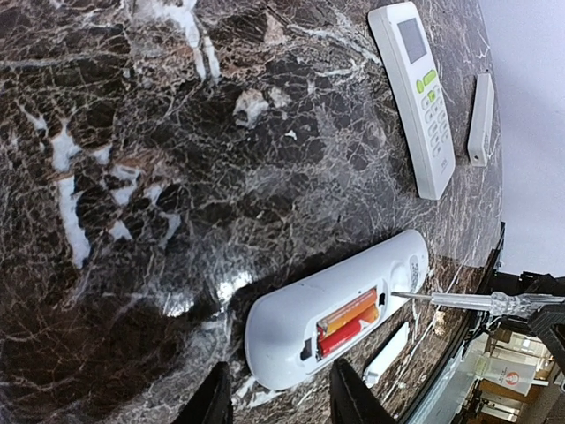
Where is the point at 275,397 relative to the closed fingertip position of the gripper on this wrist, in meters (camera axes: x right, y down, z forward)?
(-0.002, 0.038, 0.041)

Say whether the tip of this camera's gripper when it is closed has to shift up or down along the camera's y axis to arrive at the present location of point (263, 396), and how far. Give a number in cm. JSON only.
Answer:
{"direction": "down", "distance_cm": 3.4}

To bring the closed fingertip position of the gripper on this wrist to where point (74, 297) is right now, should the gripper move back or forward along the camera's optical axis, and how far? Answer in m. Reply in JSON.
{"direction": "back", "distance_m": 0.018}

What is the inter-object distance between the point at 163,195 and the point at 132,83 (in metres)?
0.036

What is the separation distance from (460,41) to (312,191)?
0.327m

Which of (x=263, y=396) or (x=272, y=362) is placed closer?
(x=272, y=362)

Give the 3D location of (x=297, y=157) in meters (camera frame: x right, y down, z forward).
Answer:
(0.009, -0.023, 0.125)

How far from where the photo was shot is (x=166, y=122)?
0.088 meters

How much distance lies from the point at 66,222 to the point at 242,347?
0.083 meters

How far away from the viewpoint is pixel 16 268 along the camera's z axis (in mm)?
62

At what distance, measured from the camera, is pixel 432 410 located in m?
0.368

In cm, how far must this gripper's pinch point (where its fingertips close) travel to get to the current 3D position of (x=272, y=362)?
1.5

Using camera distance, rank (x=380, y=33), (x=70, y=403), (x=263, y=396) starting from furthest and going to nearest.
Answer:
1. (x=380, y=33)
2. (x=263, y=396)
3. (x=70, y=403)

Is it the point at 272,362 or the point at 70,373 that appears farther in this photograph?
the point at 272,362

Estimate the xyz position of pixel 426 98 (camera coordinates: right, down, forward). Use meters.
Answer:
(0.099, -0.075, 0.172)

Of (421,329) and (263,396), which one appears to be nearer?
(263,396)

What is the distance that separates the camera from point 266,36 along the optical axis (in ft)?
0.353

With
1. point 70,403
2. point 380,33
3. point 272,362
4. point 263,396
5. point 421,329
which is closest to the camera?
point 70,403

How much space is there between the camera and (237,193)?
0.355 feet

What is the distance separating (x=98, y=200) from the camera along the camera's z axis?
0.077 meters

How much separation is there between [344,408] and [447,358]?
1.337 ft

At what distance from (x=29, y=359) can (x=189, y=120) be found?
0.304 feet

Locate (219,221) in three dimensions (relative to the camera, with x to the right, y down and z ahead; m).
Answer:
(-0.019, 0.003, 0.104)

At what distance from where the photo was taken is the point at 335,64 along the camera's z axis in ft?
0.443

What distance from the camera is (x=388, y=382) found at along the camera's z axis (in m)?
0.224

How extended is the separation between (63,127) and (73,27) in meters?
0.031

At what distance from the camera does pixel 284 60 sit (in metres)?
0.115
